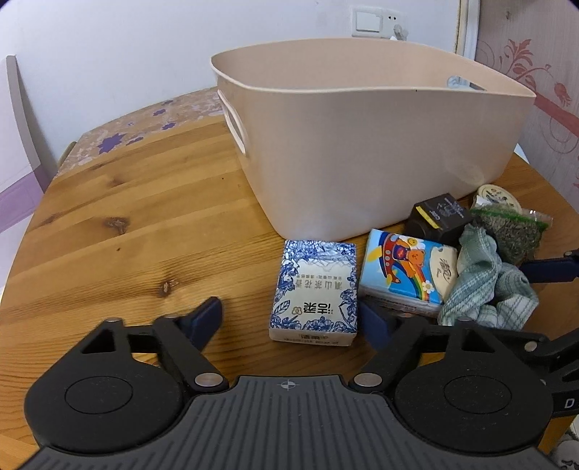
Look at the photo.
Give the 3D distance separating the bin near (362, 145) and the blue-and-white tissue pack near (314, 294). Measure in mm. About 85mm apart.
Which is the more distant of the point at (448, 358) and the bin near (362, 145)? The farther one is the bin near (362, 145).
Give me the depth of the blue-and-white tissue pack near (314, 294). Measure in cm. About 15cm from the camera.
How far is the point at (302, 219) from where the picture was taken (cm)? 17cm from the camera.
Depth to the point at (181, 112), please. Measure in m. 0.42m from the camera.
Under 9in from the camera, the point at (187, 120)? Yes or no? No.
